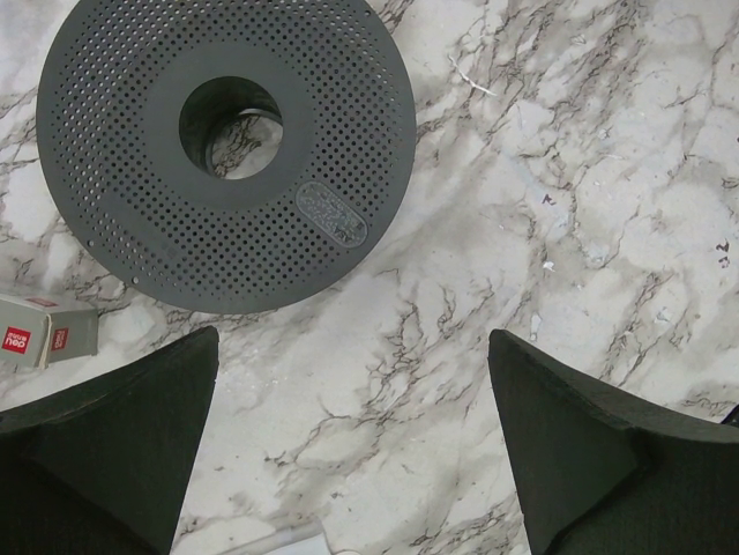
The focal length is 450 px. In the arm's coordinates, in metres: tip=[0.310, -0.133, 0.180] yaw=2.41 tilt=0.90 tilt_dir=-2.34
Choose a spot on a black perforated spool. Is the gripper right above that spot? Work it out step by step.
Black perforated spool: pixel (144, 78)
Spot straight below the gripper: (352, 317)
Gap right in the picture: about -0.110 m
Gap up in the picture: about 0.130 m
Picture right, in the arm's axes = (cos(yaw), sin(yaw)) = (cos(2.41), sin(2.41)) = (-0.744, 0.668)
Picture up, in the arm's axes = (-sin(yaw), cos(yaw)) = (-0.668, -0.744)
Move = gap right * picture right + gap up * picture up = -0.110 * (-0.744, 0.668) + 0.130 * (-0.668, -0.744) = (-0.005, -0.170) m
New position = tip + move = (0.310, -0.133) + (-0.005, -0.170) = (0.305, -0.303) m
Distance to move = sqrt((-0.005)^2 + (-0.170)^2) = 0.170 m
Lined up (within 0.02 m)? 0.170 >= 0.02, so no
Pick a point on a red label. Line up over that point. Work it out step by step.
Red label: pixel (16, 340)
Spot straight below the gripper: (352, 317)
Gap right in the picture: about -0.186 m
Gap up in the picture: about -0.010 m
Picture right, in the arm's axes = (cos(yaw), sin(yaw)) = (cos(2.41), sin(2.41)) = (-0.744, 0.668)
Picture up, in the arm's axes = (-sin(yaw), cos(yaw)) = (-0.668, -0.744)
Move = gap right * picture right + gap up * picture up = -0.186 * (-0.744, 0.668) + (-0.010) * (-0.668, -0.744) = (0.145, -0.117) m
New position = tip + move = (0.310, -0.133) + (0.145, -0.117) = (0.455, -0.250) m
Distance to move = sqrt(0.145^2 + (-0.117)^2) = 0.186 m
Lined up before moving (within 0.02 m)? 0.186 >= 0.02, so no
